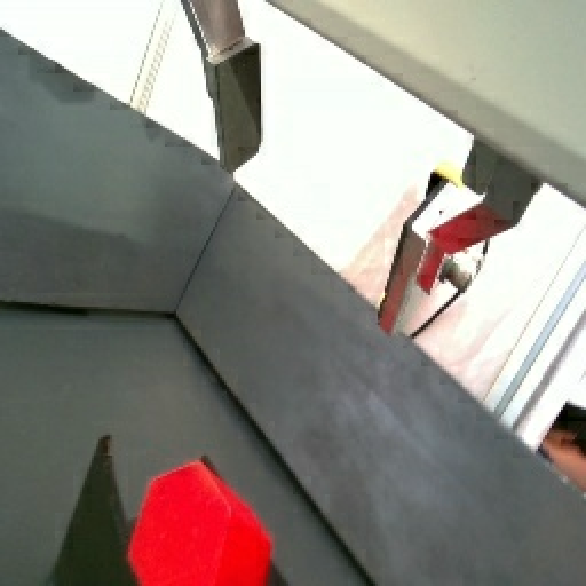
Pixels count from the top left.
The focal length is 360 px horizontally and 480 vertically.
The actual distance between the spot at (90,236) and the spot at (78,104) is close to 116 mm.
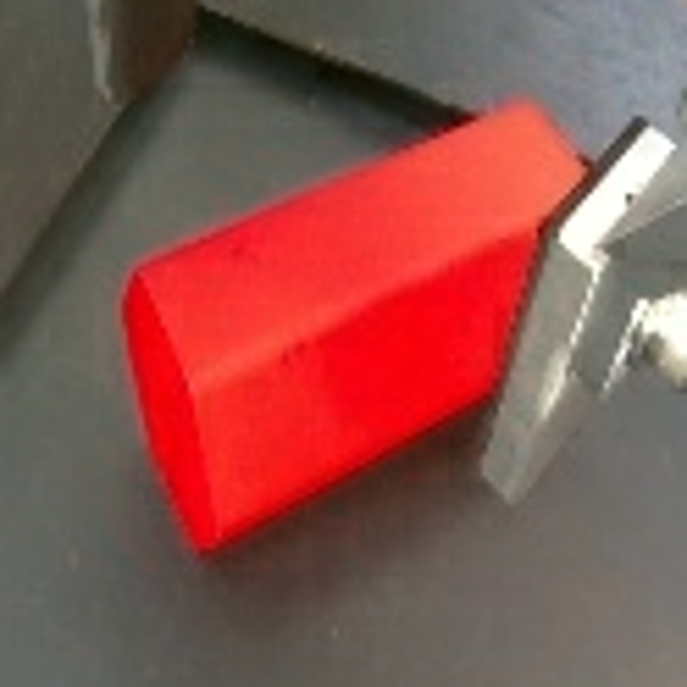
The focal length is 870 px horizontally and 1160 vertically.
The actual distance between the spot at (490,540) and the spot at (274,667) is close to 56 mm.
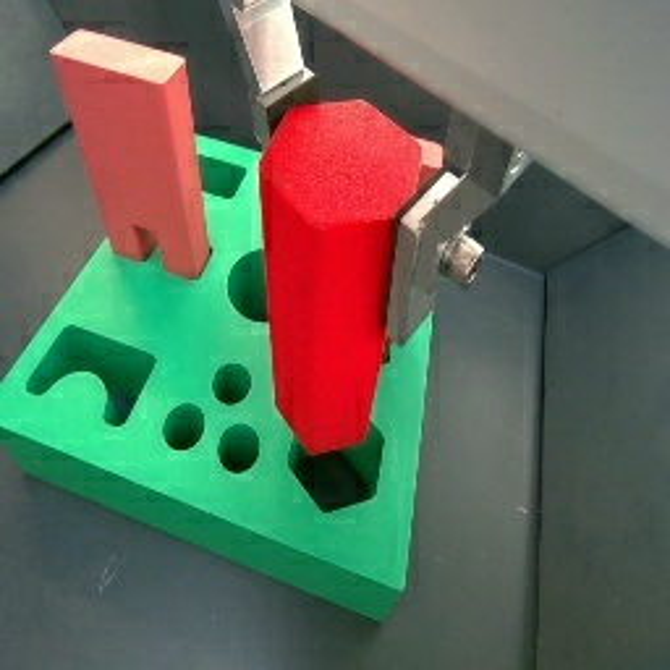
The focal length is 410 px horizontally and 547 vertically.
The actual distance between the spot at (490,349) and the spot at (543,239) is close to 101 mm.
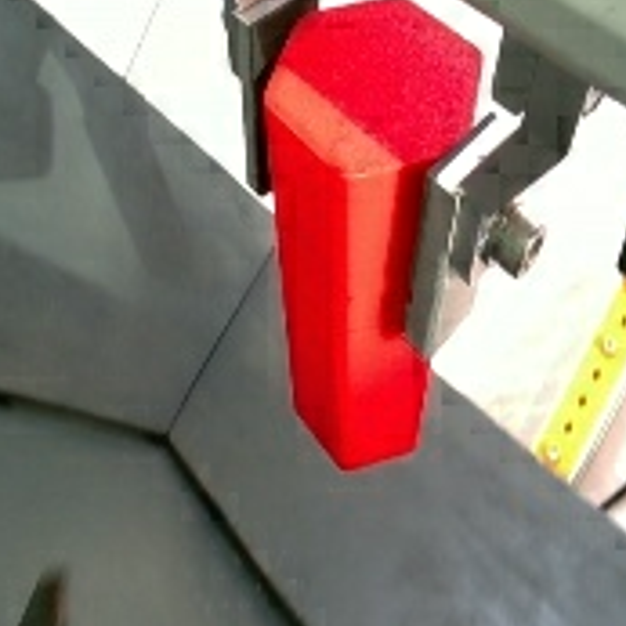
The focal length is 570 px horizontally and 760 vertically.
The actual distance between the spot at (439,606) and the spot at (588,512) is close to 124 mm.
